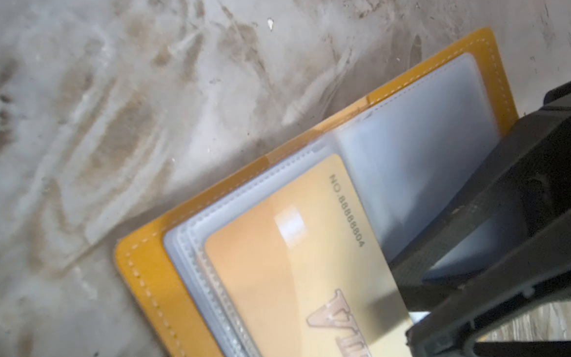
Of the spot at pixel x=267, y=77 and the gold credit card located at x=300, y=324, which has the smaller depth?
gold credit card located at x=300, y=324
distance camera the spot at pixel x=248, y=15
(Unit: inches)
5.1
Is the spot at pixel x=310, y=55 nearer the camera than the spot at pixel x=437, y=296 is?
no
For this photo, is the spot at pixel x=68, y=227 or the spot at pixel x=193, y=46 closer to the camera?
spot at pixel x=68, y=227
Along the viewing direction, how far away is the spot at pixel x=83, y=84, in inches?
3.5
